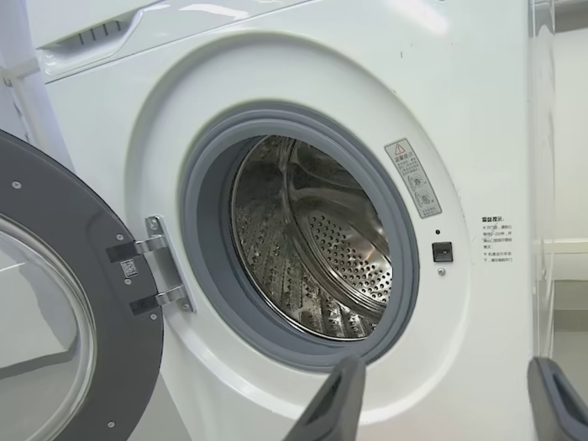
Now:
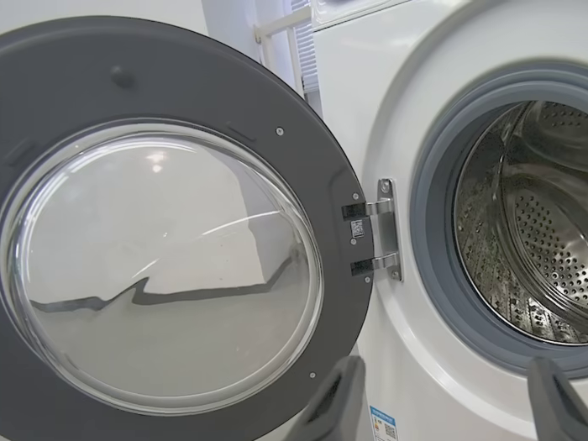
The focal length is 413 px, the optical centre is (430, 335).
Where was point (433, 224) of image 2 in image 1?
[212, 253]
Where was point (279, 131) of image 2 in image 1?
[15, 185]
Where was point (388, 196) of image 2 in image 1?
[159, 233]
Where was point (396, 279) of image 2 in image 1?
[188, 311]
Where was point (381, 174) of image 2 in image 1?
[146, 212]
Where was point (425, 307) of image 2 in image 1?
[224, 332]
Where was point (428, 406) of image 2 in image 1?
[253, 426]
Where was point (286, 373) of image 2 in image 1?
[77, 428]
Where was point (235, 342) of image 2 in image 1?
[4, 406]
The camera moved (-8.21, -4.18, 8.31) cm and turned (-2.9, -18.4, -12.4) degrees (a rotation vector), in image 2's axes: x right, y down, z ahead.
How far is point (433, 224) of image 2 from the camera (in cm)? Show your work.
In image 1: (212, 253)
Lens distortion: small
Without the rotation = (212, 253) rotated by (2.9, 18.4, 12.4) degrees = (381, 213)
Disparity in x = 381 - 433 = -52 px
Pixels from centre = 381 - 430 = -49 px
Depth = (focal length * move right - pixels from centre * move ahead) / disparity = (413 * (-8.21) - (-49) * 8.31) / (-52) = (-3390.73 - (-407.19)) / (-52) = -2983.54 / (-52) = 57.4 cm
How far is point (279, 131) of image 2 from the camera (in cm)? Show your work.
In image 1: (15, 185)
Lens distortion: too large to triangulate
Depth by eye: about 46.3 cm
